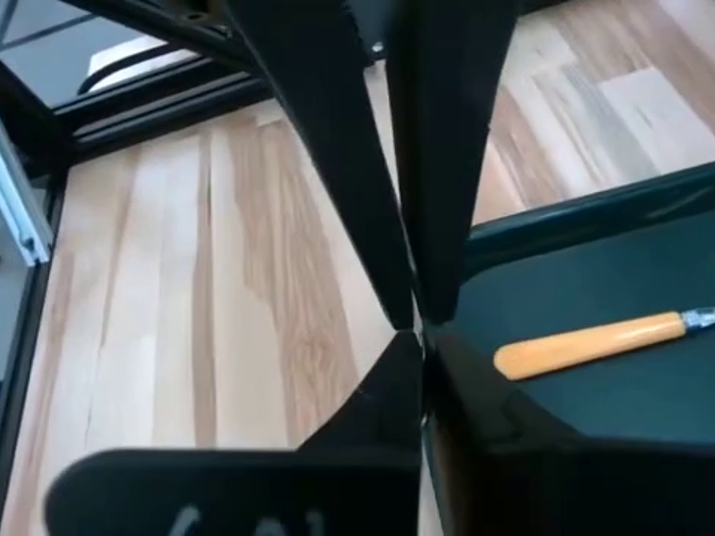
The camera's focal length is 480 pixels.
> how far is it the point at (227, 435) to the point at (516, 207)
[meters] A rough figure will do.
0.23 m
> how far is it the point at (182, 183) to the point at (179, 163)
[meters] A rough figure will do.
0.03 m
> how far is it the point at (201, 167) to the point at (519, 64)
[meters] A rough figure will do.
0.27 m
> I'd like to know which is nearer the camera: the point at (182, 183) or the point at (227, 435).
the point at (227, 435)
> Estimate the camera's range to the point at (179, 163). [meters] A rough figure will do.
0.43 m
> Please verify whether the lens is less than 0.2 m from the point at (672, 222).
no
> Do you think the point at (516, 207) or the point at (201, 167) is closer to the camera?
the point at (516, 207)
